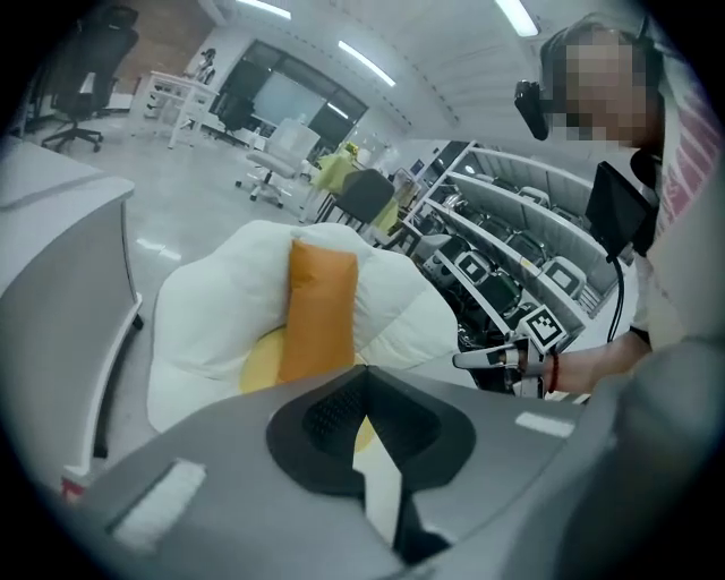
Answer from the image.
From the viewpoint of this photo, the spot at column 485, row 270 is 4.1 feet away.
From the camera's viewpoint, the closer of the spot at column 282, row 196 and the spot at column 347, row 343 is the spot at column 347, row 343.
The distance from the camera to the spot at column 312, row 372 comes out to 1.0 feet.
